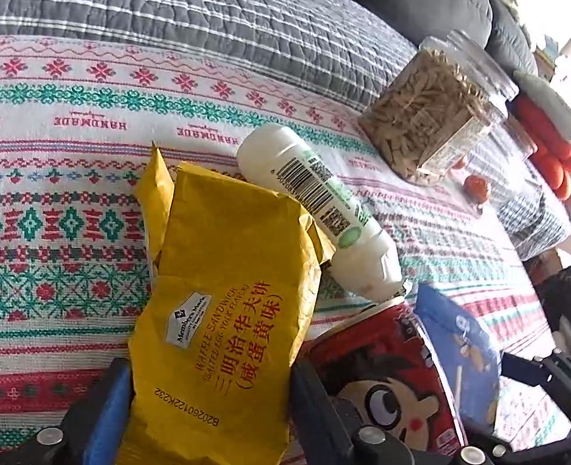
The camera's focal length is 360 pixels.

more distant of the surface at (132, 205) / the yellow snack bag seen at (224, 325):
The surface at (132, 205)
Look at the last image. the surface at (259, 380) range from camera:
0.100 m
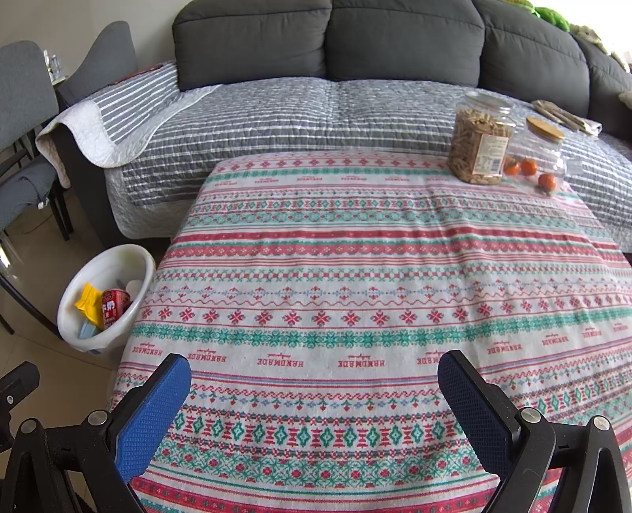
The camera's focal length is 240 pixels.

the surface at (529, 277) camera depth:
0.287 m
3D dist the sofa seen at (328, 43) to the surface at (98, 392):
1.262 m
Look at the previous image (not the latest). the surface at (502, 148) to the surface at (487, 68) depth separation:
0.104 m
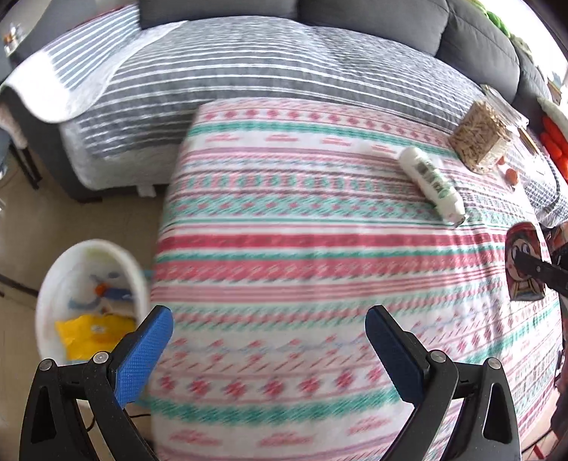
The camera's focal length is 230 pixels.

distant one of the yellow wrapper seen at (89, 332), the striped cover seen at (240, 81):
The striped cover
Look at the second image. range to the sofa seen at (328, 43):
0.773 m
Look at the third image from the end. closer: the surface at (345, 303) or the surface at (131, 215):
The surface at (131, 215)
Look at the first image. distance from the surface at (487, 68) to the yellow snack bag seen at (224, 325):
0.317 m
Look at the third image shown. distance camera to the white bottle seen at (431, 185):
0.232 m
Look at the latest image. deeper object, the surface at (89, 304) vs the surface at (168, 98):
The surface at (168, 98)
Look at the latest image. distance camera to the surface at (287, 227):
0.214 m
